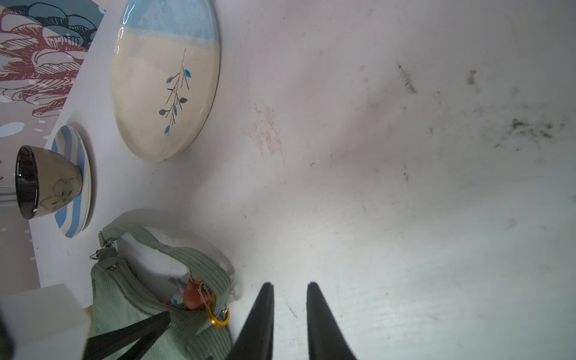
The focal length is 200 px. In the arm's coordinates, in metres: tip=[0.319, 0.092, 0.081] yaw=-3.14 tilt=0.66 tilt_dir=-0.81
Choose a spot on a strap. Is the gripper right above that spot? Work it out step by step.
Strap: pixel (193, 258)
Going straight down, the gripper lands at: (334, 246)
Offset right in the image ≈ -0.141 m
Offset up in the image ≈ -0.028 m
Image right, in the arm's axes = (cos(yaw), sin(yaw)) = (cos(-3.14), sin(-3.14)) = (-1.000, -0.002)
Image up, in the arm's axes = (-sin(yaw), cos(yaw)) = (0.002, -1.000)
Move = offset right · image right + offset up · image up = -0.141 · (-1.000, -0.002) + (-0.028) · (0.002, -1.000) = (0.141, 0.028) m
Target = tip + move = (0.319, 0.092) + (0.141, 0.028) = (0.460, 0.120) m
Distance to move = √(0.141² + 0.028²) = 0.144 m
Lined up (within 0.02 m)? 0.144 ≥ 0.02, so no
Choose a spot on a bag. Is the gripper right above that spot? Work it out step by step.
Bag: pixel (124, 303)
Going straight down, the gripper lands at: (334, 246)
Offset right in the image ≈ -0.259 m
Offset up in the image ≈ -0.101 m
Image right, in the arm's axes = (cos(yaw), sin(yaw)) = (cos(-3.14), sin(-3.14)) = (-1.000, -0.002)
Image up, in the arm's axes = (-sin(yaw), cos(yaw)) = (0.002, -1.000)
Move = offset right · image right + offset up · image up = -0.259 · (-1.000, -0.002) + (-0.101) · (0.002, -1.000) = (0.259, 0.102) m
Target = tip + move = (0.319, 0.092) + (0.259, 0.102) = (0.578, 0.194) m
Distance to move = √(0.259² + 0.102²) = 0.278 m
Lined up (within 0.02 m)? 0.278 ≥ 0.02, so no
